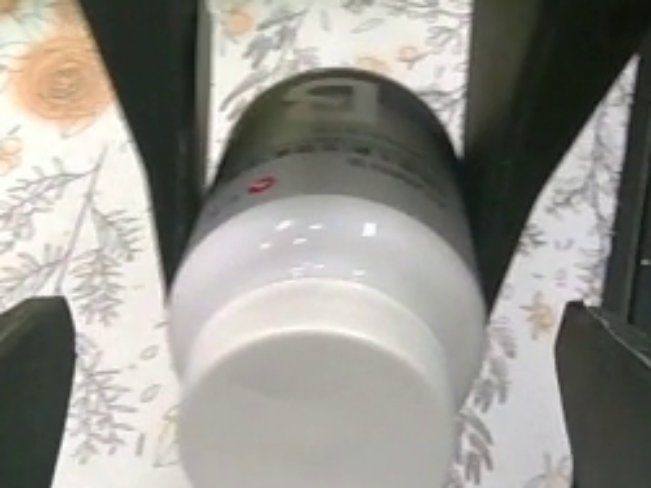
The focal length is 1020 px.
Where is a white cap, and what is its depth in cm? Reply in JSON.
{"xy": [320, 427], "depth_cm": 13.7}
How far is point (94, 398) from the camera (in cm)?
36.7
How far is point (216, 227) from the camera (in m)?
0.16
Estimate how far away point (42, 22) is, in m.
0.44
